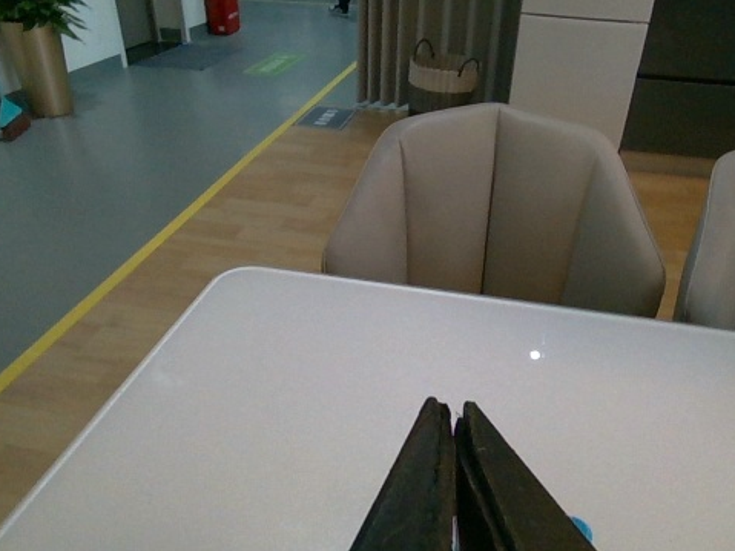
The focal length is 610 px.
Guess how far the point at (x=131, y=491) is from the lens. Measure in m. Around 0.514 m.
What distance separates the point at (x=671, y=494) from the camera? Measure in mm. Around 509 mm.
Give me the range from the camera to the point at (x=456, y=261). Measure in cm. Around 84.4 cm.
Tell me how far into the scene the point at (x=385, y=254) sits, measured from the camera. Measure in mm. Around 844 mm.
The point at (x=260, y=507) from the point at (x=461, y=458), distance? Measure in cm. Around 46.1 cm.
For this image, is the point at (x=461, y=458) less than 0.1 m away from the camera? Yes.
